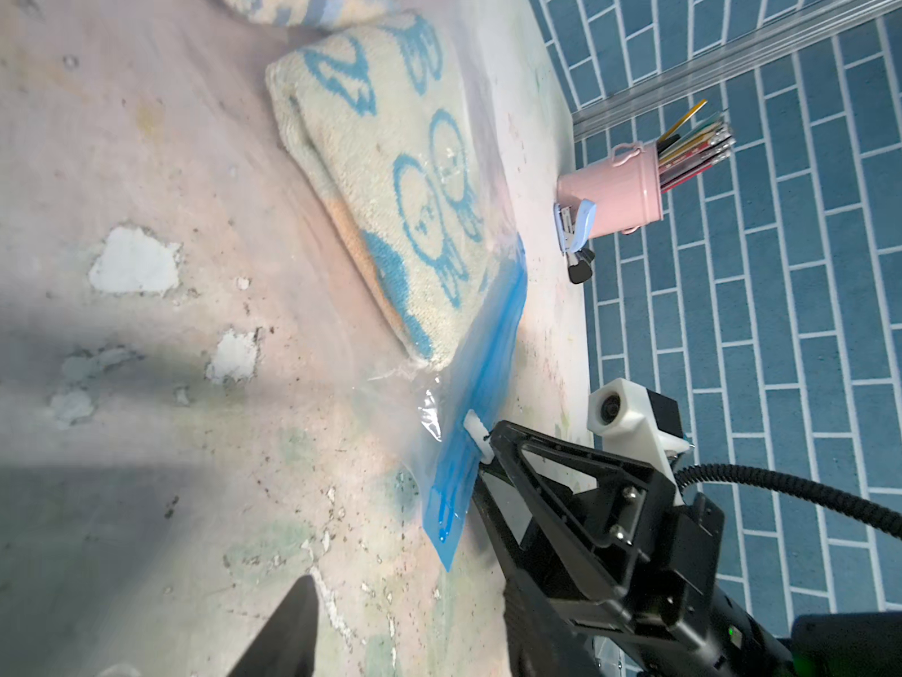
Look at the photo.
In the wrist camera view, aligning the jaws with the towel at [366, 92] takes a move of 1 in to the left and 4 in up.
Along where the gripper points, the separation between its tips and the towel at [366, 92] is 4 in.
